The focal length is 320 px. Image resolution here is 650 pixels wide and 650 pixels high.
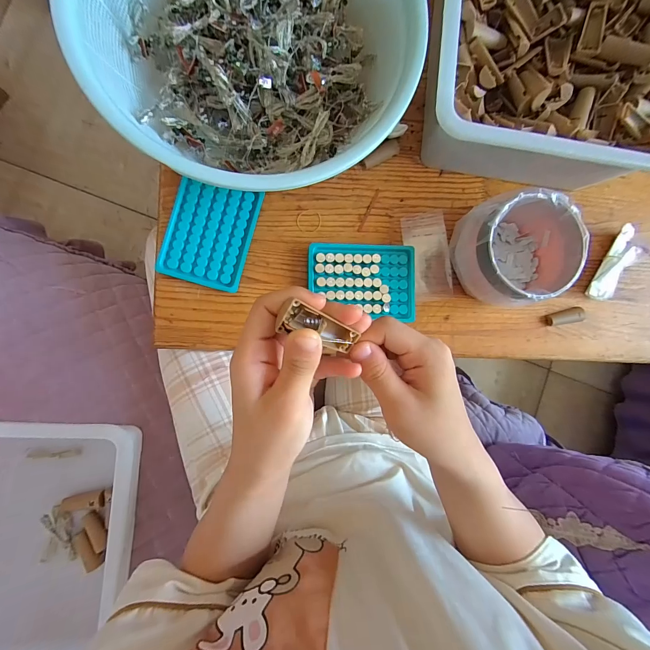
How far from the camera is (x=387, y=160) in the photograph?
1.364ft

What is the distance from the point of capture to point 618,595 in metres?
0.299

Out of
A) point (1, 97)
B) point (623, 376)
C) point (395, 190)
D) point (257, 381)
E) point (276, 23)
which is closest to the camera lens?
point (257, 381)

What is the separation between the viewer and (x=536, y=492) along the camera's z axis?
38.1 centimetres

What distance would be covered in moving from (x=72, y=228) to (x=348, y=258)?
0.864 meters

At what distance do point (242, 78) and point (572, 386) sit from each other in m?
1.215

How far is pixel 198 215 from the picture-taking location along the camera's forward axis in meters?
0.384

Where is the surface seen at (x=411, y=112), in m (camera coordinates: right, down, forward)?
(0.114, -0.280, 0.426)

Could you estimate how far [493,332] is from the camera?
43.2 cm

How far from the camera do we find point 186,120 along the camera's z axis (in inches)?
13.85

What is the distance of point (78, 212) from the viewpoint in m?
0.868

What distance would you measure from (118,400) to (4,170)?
2.675ft

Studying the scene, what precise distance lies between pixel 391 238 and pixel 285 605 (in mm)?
381

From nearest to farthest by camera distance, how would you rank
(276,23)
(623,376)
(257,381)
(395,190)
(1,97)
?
(257,381) → (276,23) → (395,190) → (1,97) → (623,376)

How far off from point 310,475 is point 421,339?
23.0 cm

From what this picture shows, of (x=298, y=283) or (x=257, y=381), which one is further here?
(x=298, y=283)

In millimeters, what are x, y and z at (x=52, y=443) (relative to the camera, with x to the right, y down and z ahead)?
(-366, 159, 434)

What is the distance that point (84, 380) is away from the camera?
17.98 inches

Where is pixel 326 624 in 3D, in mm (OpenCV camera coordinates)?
(1, 193, 208)

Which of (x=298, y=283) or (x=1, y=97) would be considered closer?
(x=298, y=283)

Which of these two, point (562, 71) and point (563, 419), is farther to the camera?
point (563, 419)

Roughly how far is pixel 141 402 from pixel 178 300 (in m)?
0.183

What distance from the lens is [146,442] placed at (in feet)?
1.508
